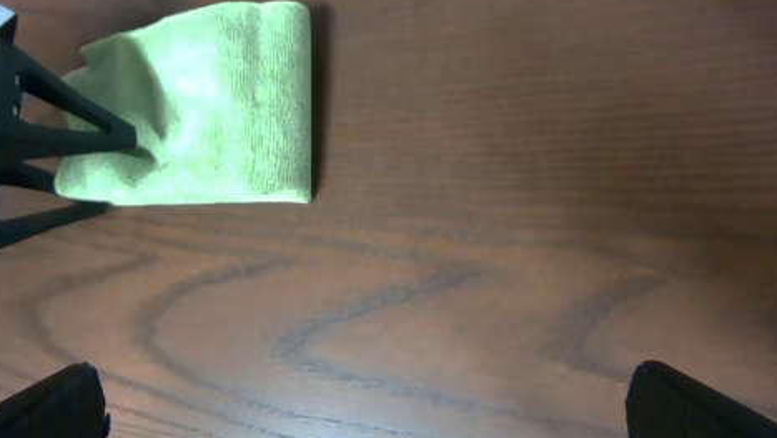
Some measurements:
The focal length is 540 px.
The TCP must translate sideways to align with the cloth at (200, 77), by 8.8cm left.
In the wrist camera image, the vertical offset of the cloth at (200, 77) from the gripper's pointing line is 1.2cm up.
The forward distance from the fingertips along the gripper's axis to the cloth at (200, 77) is 23.0cm.
